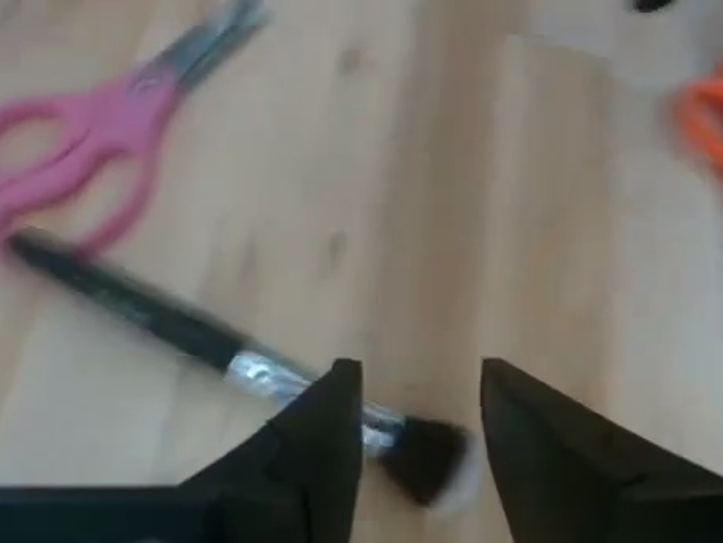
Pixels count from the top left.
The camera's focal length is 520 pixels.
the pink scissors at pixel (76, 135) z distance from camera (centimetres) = 16.7
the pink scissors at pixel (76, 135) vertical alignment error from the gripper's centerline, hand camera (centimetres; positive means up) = +4.6
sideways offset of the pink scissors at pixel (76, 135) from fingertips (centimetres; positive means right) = -11.1
